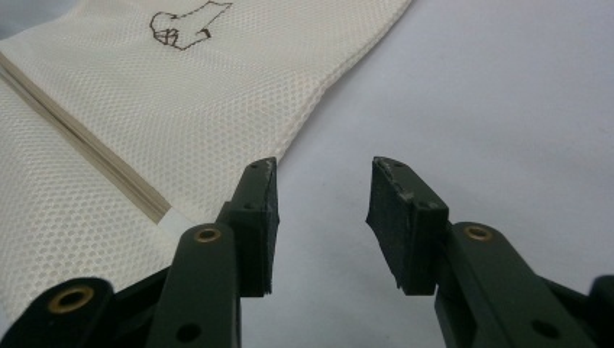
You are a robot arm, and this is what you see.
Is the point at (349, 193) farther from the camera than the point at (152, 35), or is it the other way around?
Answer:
the point at (152, 35)
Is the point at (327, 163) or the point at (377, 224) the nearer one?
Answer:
the point at (377, 224)
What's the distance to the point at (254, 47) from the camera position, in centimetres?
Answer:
roughly 22.8 centimeters
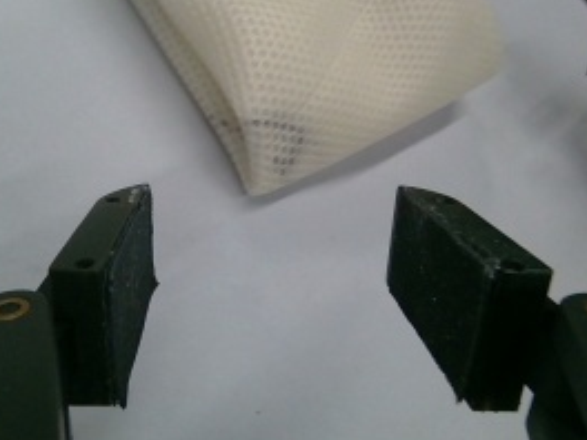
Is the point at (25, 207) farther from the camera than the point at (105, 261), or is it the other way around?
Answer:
the point at (25, 207)
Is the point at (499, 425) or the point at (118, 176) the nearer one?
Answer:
the point at (118, 176)
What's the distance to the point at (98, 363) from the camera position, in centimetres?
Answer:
roughly 7.2 centimeters
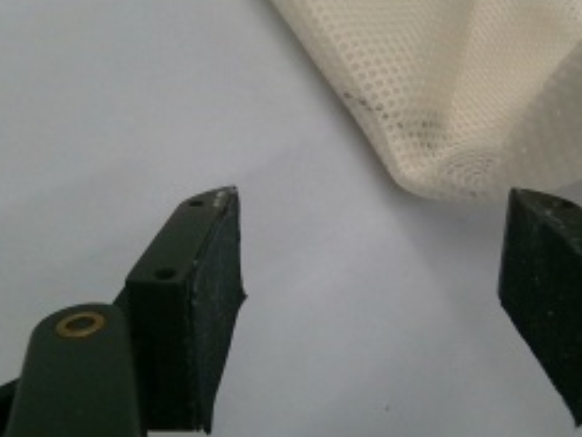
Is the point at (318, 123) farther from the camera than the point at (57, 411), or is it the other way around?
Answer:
the point at (318, 123)
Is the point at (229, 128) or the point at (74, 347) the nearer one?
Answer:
the point at (74, 347)
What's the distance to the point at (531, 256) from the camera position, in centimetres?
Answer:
roughly 9.3 centimeters
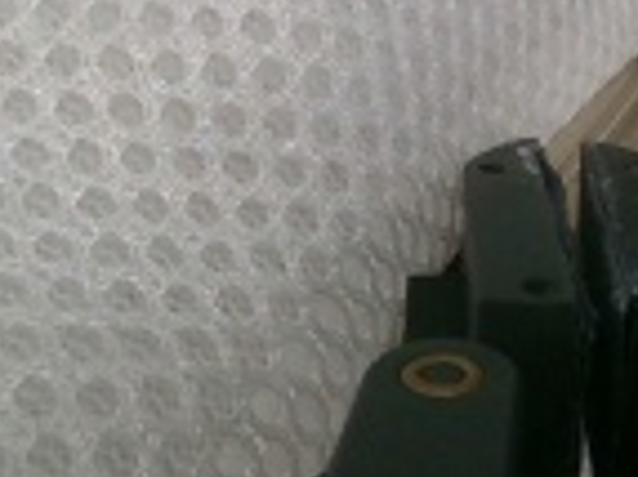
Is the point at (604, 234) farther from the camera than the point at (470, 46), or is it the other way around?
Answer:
the point at (470, 46)
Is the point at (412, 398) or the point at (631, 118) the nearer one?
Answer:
the point at (412, 398)
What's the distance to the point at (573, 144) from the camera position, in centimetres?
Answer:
roughly 12.3 centimeters
